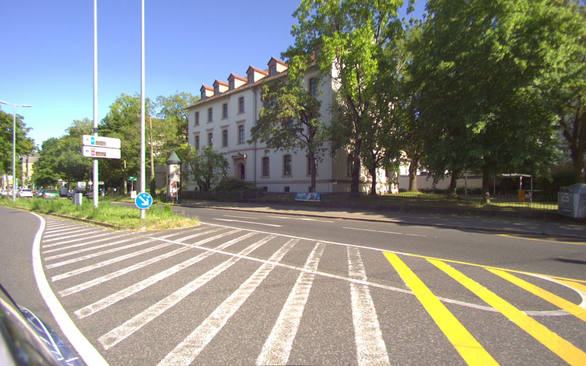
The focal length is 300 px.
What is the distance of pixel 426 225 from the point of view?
1359cm

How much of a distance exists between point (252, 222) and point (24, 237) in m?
8.14

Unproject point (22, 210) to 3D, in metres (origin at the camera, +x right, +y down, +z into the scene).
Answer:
(-18.54, 1.95, 21.19)

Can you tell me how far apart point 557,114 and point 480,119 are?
3153 mm

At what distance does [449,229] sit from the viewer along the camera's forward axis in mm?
12382

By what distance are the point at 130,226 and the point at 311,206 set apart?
1488cm

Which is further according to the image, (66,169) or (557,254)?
(66,169)

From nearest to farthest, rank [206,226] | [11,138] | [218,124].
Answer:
[206,226]
[11,138]
[218,124]

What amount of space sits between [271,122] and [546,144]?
15606 mm

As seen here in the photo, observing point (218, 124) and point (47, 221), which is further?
point (218, 124)

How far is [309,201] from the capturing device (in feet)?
77.8

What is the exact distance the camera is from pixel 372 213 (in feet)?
61.7

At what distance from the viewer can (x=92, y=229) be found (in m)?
11.1

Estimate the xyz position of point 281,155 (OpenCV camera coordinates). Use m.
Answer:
(-0.78, -2.91, 34.19)

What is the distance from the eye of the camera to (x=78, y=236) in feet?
31.5

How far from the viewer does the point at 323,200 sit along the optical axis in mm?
25580

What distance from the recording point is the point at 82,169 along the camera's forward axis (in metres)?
63.8

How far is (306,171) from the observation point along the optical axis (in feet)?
104

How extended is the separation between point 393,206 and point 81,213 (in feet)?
57.1

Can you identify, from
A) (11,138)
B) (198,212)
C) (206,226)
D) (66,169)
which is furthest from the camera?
(66,169)

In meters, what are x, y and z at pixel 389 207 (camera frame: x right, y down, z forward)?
(6.27, 1.58, 18.97)

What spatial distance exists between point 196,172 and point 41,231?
1098 inches

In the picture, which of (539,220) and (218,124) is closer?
(539,220)
